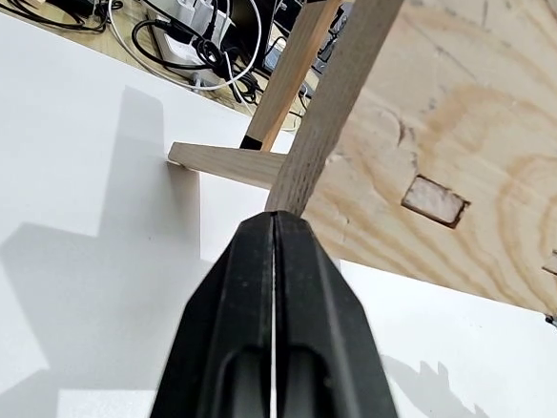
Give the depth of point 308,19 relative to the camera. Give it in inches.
8.7 inches
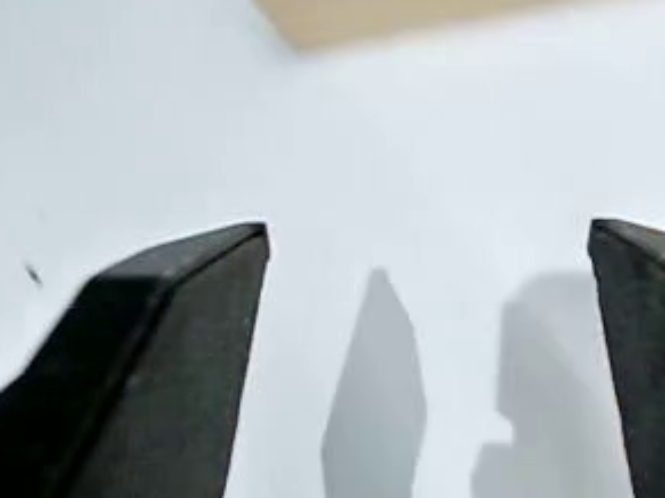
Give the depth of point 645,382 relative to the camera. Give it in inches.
3.1 inches
